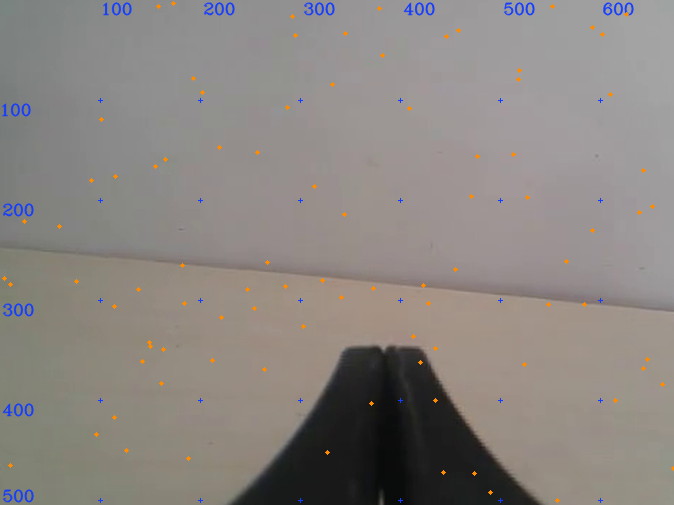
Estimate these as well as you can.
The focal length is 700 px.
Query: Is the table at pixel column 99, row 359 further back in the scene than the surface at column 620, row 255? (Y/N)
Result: N.
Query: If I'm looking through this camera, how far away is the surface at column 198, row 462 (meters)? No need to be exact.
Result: 0.45m.
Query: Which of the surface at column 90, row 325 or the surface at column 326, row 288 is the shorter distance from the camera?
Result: The surface at column 90, row 325.
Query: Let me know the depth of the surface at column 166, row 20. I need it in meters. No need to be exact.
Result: 0.61m.
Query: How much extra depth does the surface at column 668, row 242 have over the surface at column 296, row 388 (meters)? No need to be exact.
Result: 0.22m.
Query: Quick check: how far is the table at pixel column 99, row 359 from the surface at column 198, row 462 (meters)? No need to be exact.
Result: 0.14m.
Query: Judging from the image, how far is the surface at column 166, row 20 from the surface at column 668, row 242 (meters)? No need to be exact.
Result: 0.56m.
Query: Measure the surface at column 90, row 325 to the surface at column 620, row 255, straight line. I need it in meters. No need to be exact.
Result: 0.54m.
